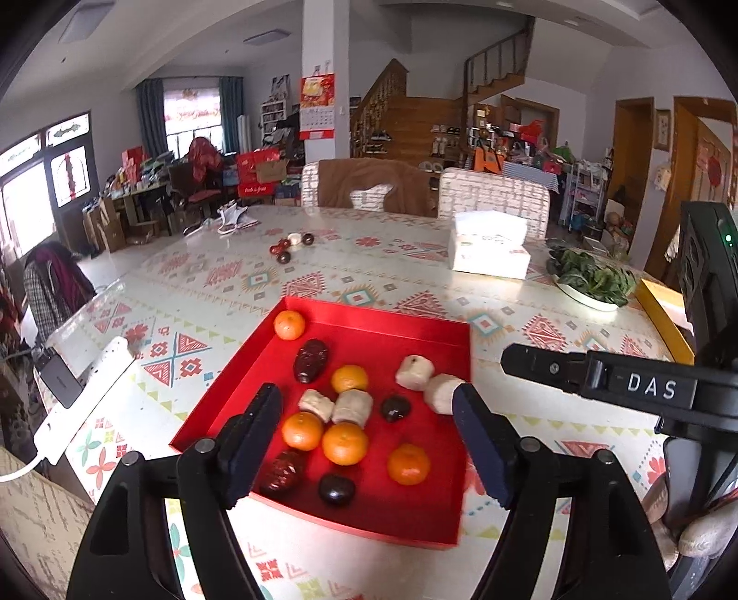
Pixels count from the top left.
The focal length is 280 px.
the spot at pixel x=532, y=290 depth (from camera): 43.9 centimeters
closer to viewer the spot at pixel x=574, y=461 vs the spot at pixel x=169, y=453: the spot at pixel x=574, y=461
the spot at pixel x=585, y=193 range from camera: 277.3 centimeters
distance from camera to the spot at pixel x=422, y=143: 323.4 centimeters
